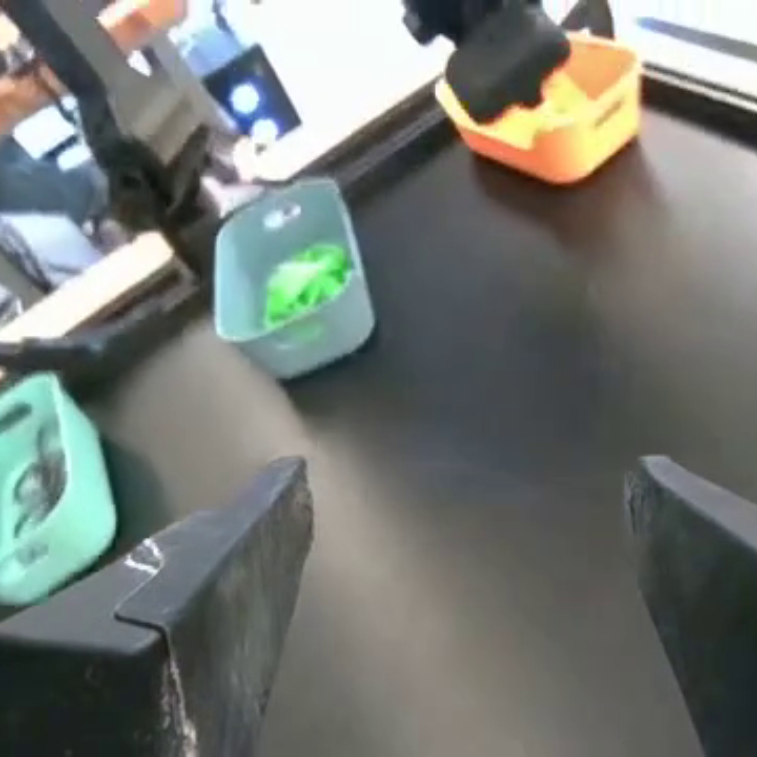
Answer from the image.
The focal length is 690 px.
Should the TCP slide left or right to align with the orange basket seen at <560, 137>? Going by the photo, right.
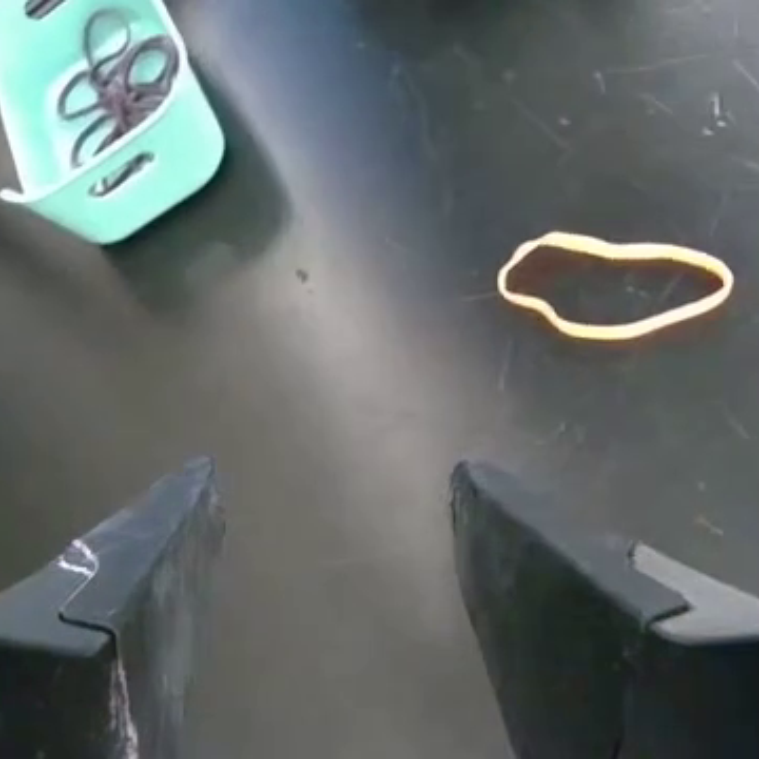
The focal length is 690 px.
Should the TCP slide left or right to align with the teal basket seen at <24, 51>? Going by the photo, left.
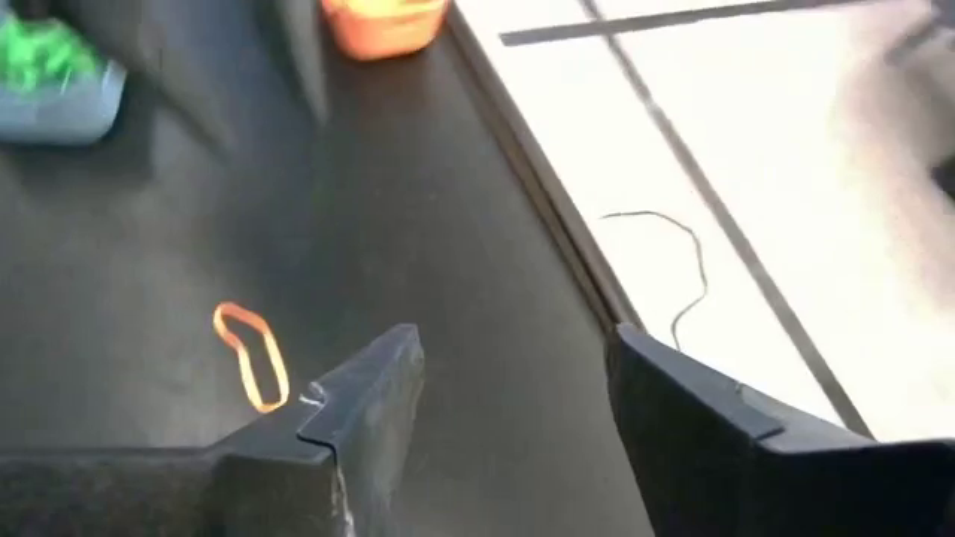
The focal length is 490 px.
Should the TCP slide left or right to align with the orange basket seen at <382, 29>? Going by the photo, left.
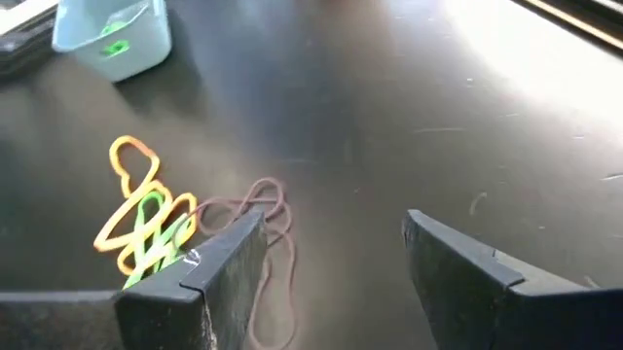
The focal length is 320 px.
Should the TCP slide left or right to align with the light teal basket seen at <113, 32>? Going by the photo, left.
